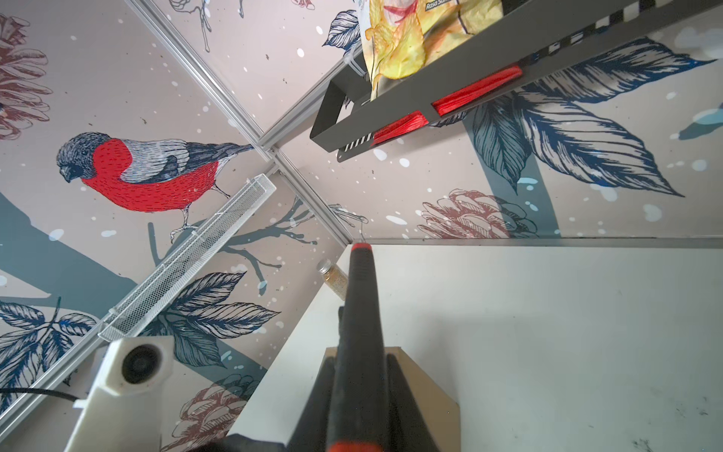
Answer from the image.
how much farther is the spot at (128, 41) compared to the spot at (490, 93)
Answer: Approx. 37.5 cm
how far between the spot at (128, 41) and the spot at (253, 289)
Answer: Approx. 65.6 cm
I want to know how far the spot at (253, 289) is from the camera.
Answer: Approx. 75.5 cm
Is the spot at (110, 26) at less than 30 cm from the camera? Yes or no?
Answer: No
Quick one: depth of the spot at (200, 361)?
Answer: Approx. 66.6 cm
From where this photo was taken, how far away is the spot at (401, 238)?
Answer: Approx. 77.0 cm
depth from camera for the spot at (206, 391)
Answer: Approx. 67.1 cm
